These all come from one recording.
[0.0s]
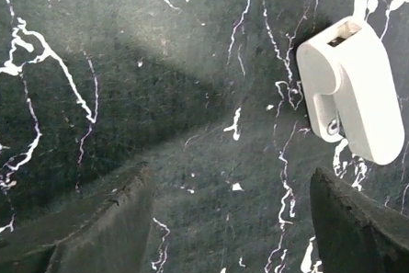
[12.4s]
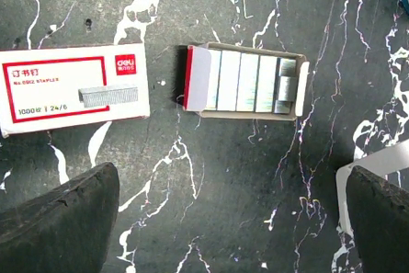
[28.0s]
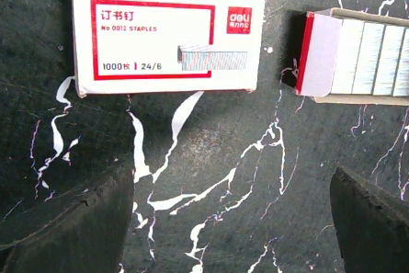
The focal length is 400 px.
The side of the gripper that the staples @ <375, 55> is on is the right.
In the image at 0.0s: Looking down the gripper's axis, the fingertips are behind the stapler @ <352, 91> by 0.034 m.
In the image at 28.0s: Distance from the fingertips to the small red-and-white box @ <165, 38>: 0.055 m.
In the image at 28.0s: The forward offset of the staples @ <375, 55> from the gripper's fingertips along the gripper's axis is 0.069 m.
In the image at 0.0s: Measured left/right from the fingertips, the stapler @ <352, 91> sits 0.050 m to the right.
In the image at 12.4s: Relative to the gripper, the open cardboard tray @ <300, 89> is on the right.
